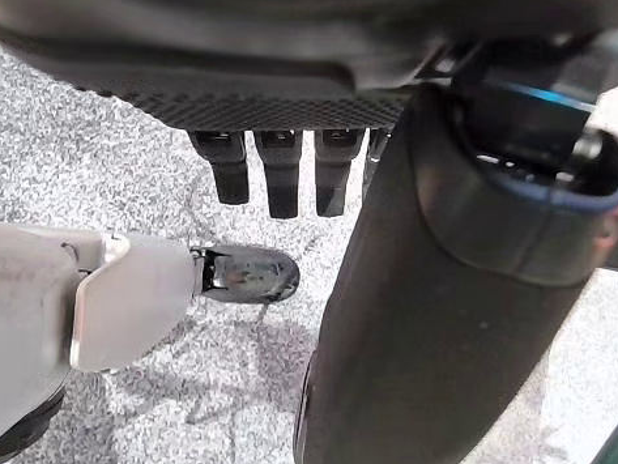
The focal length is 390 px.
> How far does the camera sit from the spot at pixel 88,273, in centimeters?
about 17.0 centimeters
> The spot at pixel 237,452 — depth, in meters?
about 0.461 meters
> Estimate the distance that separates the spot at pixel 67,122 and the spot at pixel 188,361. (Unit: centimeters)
about 32.8 centimeters
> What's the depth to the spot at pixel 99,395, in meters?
about 0.453 meters
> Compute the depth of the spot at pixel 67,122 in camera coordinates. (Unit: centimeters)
about 49.1 centimeters
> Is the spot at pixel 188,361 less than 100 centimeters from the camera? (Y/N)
Y
